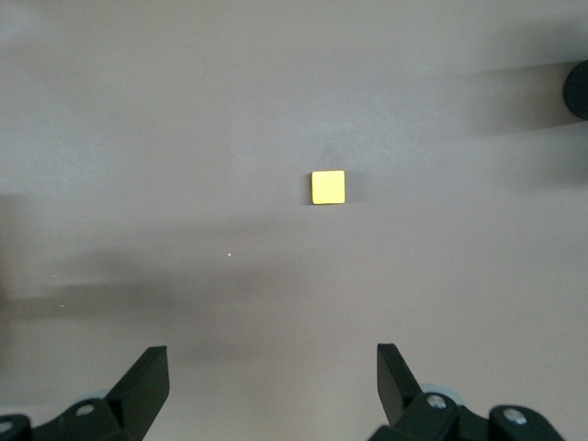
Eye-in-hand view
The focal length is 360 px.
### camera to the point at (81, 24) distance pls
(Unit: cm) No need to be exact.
About 56 centimetres

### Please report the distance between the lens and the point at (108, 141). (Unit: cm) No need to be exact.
About 59 centimetres

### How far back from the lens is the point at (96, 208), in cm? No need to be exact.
About 60 centimetres

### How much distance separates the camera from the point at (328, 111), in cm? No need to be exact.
About 57 centimetres

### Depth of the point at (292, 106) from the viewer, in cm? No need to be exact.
About 57 centimetres

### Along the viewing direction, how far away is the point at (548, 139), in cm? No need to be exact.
About 57 centimetres

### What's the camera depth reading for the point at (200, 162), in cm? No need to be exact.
About 59 centimetres

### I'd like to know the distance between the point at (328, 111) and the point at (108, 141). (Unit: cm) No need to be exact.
About 37 centimetres

